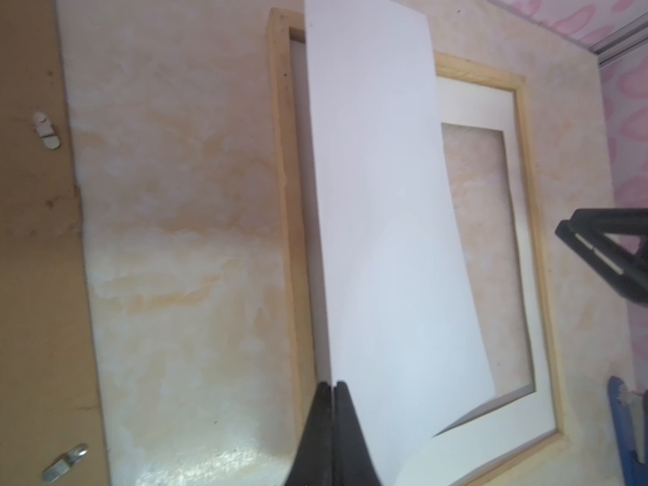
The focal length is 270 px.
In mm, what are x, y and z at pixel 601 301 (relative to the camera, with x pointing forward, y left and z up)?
(407, -426, -83)

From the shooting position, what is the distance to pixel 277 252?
230mm

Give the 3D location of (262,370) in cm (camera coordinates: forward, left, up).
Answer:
(21.8, 4.9, -9.5)

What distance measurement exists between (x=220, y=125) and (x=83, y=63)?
92 millimetres

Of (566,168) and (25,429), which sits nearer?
(25,429)

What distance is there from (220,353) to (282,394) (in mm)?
60

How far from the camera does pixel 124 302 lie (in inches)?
7.42

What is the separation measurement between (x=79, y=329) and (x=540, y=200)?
50.6 cm

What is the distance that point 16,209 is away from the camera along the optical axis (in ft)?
0.564

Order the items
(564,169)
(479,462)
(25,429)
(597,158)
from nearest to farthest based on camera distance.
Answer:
1. (25,429)
2. (479,462)
3. (564,169)
4. (597,158)

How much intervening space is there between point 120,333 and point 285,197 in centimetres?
14.4

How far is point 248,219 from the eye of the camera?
0.735 ft

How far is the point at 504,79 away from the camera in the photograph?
0.348 metres

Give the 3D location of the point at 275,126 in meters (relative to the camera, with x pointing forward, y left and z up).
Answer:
(0.232, 0.041, 0.092)

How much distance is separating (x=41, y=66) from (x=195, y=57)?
95mm

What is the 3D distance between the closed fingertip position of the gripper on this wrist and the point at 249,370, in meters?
0.140

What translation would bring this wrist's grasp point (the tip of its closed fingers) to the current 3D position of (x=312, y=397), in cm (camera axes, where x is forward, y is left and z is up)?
(12.8, 1.1, -6.7)

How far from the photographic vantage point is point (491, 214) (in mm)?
331

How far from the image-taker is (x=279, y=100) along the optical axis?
0.224 metres

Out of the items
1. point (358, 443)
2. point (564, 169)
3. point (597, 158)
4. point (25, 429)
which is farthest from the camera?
point (597, 158)

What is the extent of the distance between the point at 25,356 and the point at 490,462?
1.363ft

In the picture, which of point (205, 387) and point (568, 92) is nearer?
point (205, 387)

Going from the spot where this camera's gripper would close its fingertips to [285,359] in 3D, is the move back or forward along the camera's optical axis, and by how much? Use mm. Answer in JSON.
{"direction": "forward", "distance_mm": 131}

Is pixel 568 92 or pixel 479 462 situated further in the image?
pixel 568 92

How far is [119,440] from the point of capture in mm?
181

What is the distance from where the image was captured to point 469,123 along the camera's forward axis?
330 mm

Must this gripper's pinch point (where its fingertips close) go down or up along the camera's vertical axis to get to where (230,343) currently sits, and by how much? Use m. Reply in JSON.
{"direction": "down", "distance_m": 0.021}
